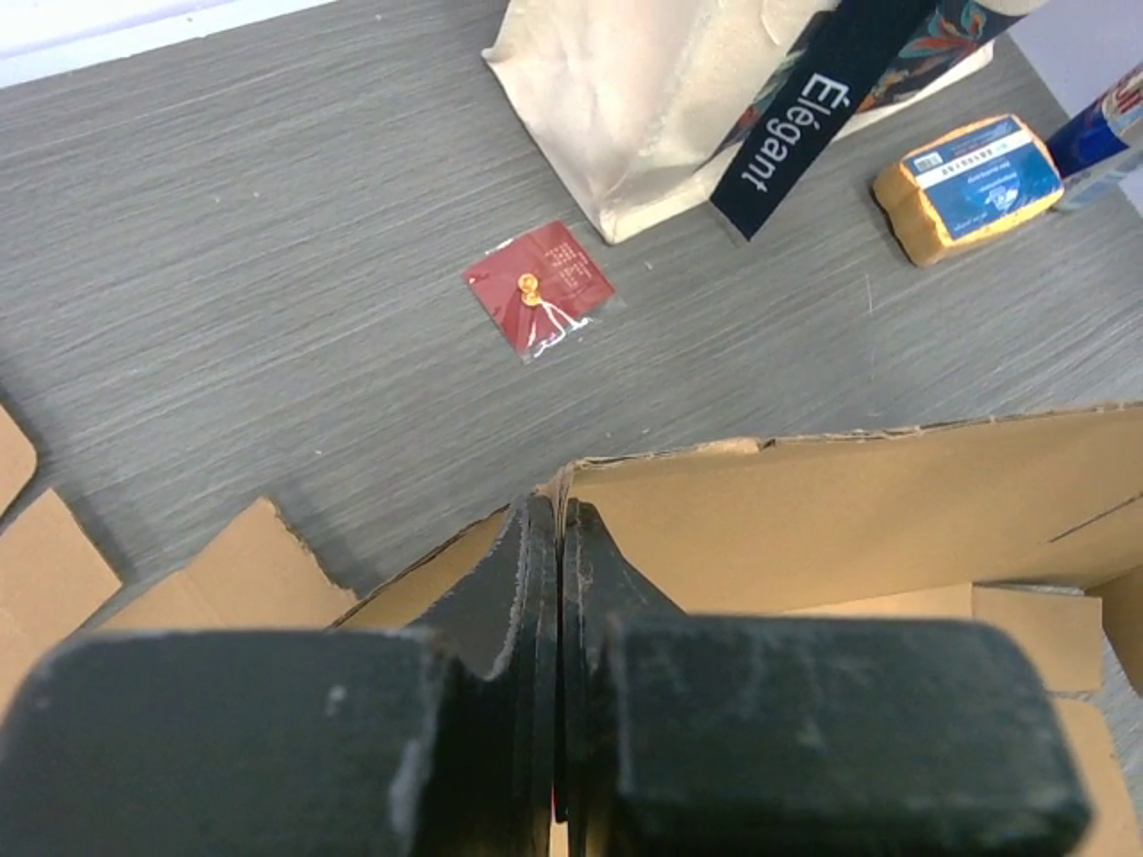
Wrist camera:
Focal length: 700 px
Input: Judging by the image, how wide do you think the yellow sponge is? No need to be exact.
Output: 7 cm
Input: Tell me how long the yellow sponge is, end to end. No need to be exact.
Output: 12 cm
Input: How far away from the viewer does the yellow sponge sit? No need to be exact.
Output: 44 cm
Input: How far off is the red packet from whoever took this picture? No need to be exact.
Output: 40 cm
